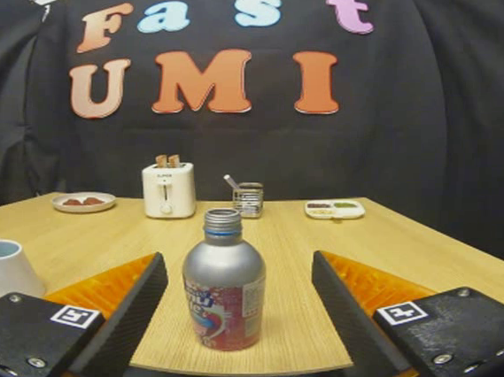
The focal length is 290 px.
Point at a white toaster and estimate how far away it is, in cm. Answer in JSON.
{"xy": [167, 190], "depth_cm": 72.5}
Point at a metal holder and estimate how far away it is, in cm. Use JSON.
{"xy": [249, 198], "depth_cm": 71.9}
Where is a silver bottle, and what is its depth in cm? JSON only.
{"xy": [222, 280], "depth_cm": 20.3}
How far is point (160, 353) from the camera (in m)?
0.203
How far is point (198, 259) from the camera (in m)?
0.213
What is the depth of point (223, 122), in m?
0.971
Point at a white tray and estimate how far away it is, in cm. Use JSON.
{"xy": [335, 209], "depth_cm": 69.5}
